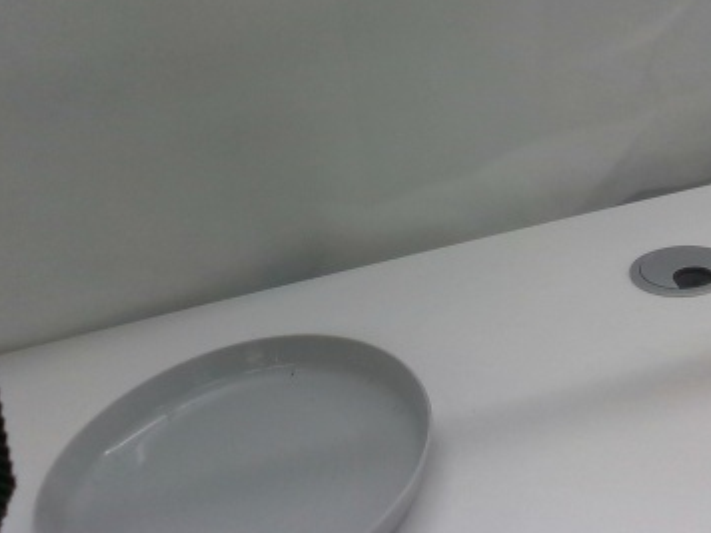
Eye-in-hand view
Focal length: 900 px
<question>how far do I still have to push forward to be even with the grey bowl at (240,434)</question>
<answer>28.6cm ahead.</answer>
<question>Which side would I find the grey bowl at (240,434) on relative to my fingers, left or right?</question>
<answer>My answer: left.</answer>
